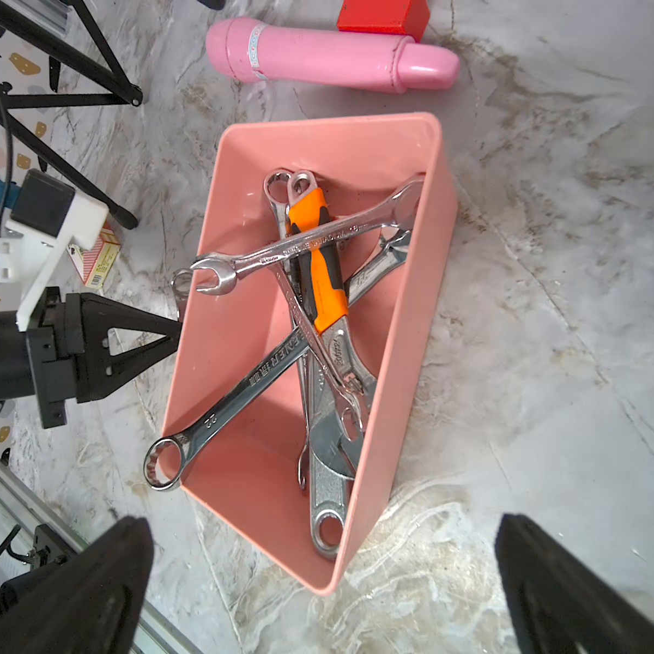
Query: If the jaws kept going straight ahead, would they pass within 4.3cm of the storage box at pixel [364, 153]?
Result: no
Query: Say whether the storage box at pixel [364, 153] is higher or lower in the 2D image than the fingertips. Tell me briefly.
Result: The storage box at pixel [364, 153] is higher in the 2D image.
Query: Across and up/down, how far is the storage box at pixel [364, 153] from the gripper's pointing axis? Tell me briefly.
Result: It's 2.1cm to the right and 7.5cm up.
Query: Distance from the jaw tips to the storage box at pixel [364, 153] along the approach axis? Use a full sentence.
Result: Only counting the approach direction, the storage box at pixel [364, 153] is forward of the fingertip plane by 18.2cm.
